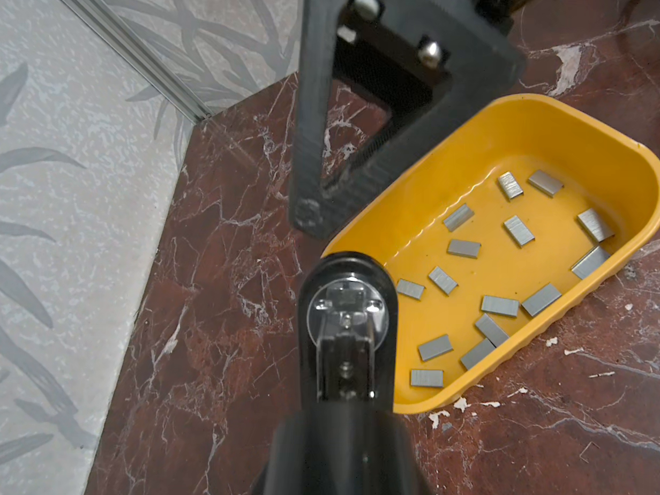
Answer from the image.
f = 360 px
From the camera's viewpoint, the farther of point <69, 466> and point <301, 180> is point <69, 466>.
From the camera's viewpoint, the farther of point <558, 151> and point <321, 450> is point <558, 151>.
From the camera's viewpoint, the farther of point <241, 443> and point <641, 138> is point <241, 443>.
